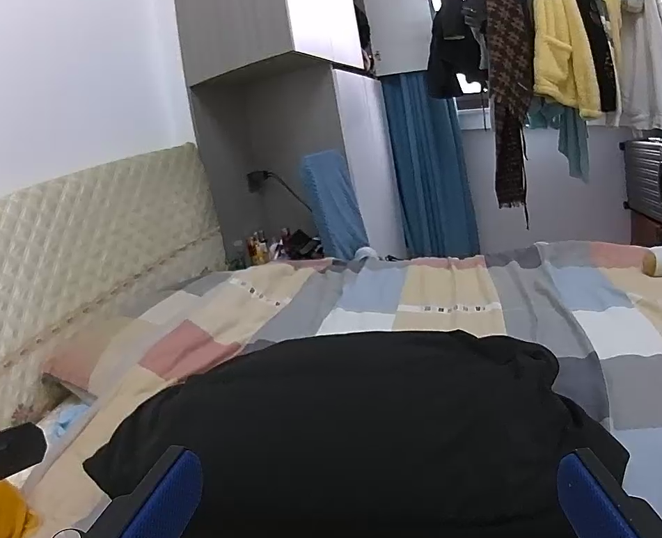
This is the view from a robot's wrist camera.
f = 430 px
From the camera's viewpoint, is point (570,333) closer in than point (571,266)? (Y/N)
Y
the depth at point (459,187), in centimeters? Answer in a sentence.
The depth of point (459,187) is 230 centimetres.
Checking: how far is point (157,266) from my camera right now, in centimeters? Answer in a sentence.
Point (157,266) sits 126 centimetres from the camera.
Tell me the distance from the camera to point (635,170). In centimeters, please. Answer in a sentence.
The scene depth at point (635,170) is 180 centimetres.
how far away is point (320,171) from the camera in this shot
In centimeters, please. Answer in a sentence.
The distance from the camera to point (320,171) is 147 centimetres.
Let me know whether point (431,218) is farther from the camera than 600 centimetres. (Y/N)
N
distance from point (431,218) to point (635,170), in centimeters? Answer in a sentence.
The Euclidean distance from point (431,218) to point (635,170) measures 120 centimetres.
